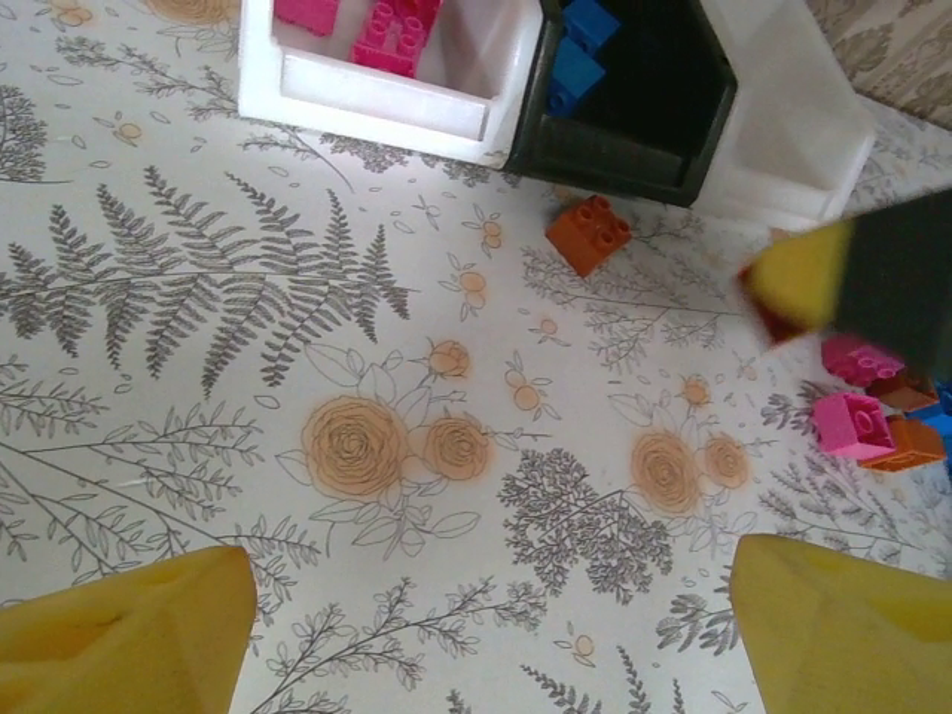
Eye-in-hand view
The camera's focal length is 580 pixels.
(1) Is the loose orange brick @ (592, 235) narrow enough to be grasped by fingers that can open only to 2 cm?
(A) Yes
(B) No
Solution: (B)
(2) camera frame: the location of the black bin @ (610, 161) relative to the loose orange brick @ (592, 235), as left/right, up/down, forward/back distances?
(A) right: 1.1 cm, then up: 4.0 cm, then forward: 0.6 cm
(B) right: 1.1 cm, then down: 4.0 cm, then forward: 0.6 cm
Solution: (A)
